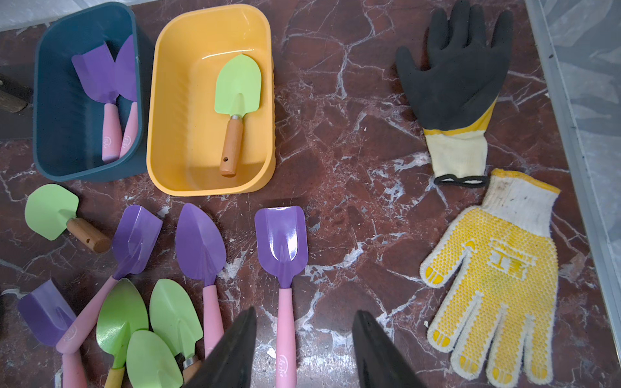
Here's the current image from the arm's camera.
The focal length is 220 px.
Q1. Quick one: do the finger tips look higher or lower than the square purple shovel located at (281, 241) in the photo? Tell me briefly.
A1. In the photo, the finger tips appear lower than the square purple shovel located at (281, 241).

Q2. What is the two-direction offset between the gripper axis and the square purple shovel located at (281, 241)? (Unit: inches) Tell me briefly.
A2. Shift 1.3 inches left and 3.8 inches down.

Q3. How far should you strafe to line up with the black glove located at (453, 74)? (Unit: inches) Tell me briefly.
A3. I'd say 7.7 inches right.

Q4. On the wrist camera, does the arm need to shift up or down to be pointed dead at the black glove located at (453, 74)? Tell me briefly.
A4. The answer is up.

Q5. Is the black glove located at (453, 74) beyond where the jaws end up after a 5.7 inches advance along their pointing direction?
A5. Yep.

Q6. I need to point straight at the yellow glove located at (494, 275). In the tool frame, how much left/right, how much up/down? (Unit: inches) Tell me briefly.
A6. You'd move 9.1 inches right and 4.4 inches down.

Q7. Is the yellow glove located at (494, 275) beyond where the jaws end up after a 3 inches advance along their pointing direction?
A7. Yep.

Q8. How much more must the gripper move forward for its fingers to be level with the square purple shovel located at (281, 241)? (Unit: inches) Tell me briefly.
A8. 6.9 inches ahead.

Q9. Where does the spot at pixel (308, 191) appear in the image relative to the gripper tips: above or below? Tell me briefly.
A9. The spot at pixel (308, 191) appears above the gripper tips in the image.

